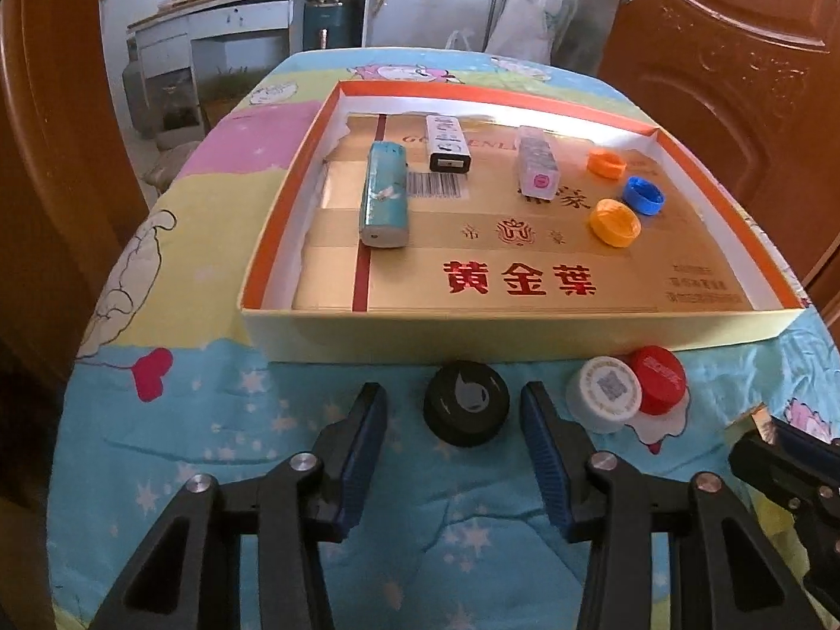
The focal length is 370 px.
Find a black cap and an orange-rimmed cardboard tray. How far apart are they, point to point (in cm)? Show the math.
Black cap: pixel (466, 397), depth ≈ 12.1 cm
Orange-rimmed cardboard tray: pixel (499, 274), depth ≈ 17.2 cm
Gap across the image ≈ 4.8 cm
Depth gap = 17.2 − 12.1 = 5.1 cm
Distance = √(gap across the image² + depth gap²) = √(4.8² + 5.1²) = 7.0 cm
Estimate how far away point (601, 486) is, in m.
0.07
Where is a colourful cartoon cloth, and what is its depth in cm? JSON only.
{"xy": [453, 558], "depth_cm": 9.5}
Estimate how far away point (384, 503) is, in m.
0.10
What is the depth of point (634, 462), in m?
0.12
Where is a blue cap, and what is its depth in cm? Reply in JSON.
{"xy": [641, 194], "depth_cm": 23.3}
